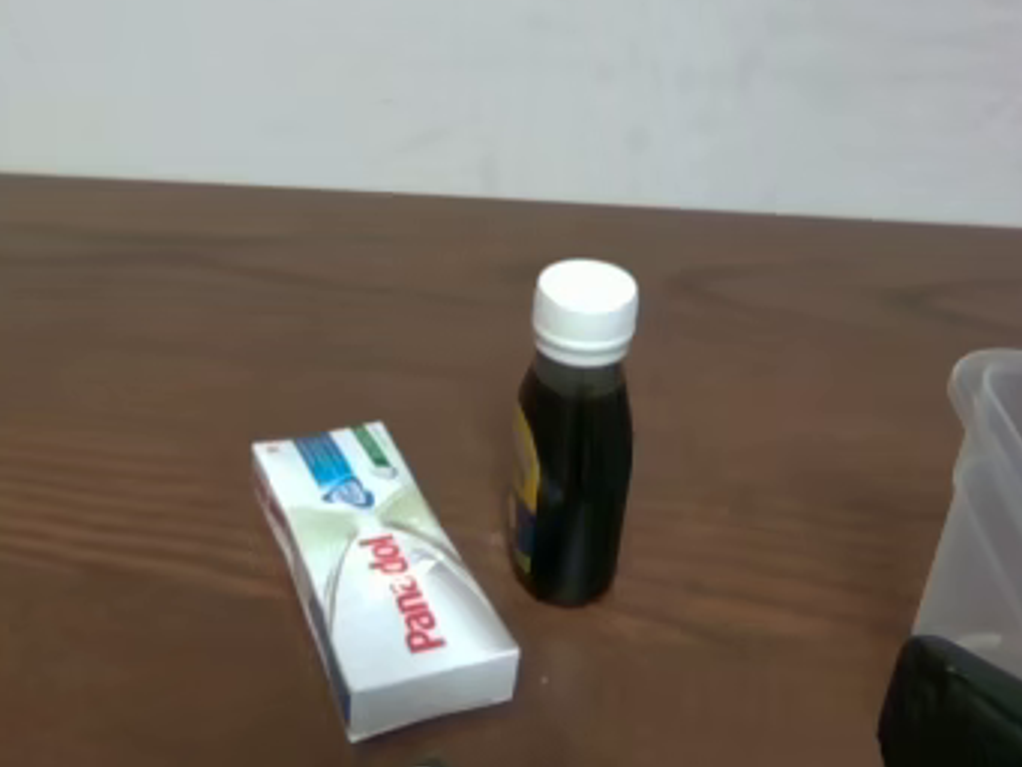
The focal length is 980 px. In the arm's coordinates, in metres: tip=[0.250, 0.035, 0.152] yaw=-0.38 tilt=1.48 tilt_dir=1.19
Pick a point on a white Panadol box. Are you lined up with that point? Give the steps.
White Panadol box: pixel (409, 633)
Spot straight below the gripper: below the picture
Error right in the picture: about 0.004 m
Error up in the picture: about 0.131 m
Picture right, in the arm's axes = (cos(yaw), sin(yaw)) = (cos(-0.38), sin(-0.38)) = (0.929, -0.371)
Picture up, in the arm's axes = (-sin(yaw), cos(yaw)) = (0.371, 0.929)
Move = error right * picture right + error up * picture up = 0.004 * (0.929, -0.371) + 0.131 * (0.371, 0.929) = (0.052, 0.120) m
Target = tip + move = (0.250, 0.035) + (0.052, 0.120) = (0.302, 0.155) m
Length of the move = sqrt(0.052^2 + 0.120^2) = 0.131 m
Lined up (within 0.02 m)? 0.131 >= 0.02, so no
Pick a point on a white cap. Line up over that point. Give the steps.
White cap: pixel (588, 289)
Spot straight below the gripper: below the picture
Error right in the picture: about 0.054 m
Error up in the picture: about 0.183 m
Picture right, in the arm's axes = (cos(yaw), sin(yaw)) = (cos(-0.38), sin(-0.38)) = (0.929, -0.371)
Picture up, in the arm's axes = (-sin(yaw), cos(yaw)) = (0.371, 0.929)
Move = error right * picture right + error up * picture up = 0.054 * (0.929, -0.371) + 0.183 * (0.371, 0.929) = (0.118, 0.150) m
Target = tip + move = (0.250, 0.035) + (0.118, 0.150) = (0.368, 0.185) m
Length of the move = sqrt(0.118^2 + 0.150^2) = 0.191 m
Lined up to begin with (within 0.02 m)? 0.191 >= 0.02, so no
